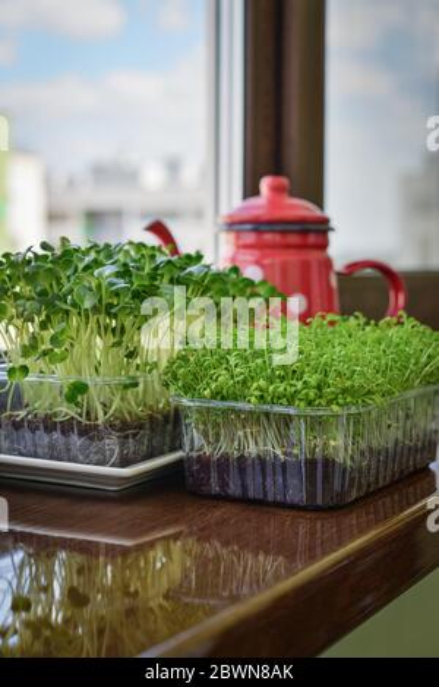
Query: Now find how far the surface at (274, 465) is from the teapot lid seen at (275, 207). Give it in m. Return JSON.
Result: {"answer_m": 0.35}
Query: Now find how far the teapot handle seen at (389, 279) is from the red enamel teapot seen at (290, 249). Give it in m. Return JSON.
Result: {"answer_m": 0.10}
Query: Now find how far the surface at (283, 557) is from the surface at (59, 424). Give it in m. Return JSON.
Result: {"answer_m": 0.21}
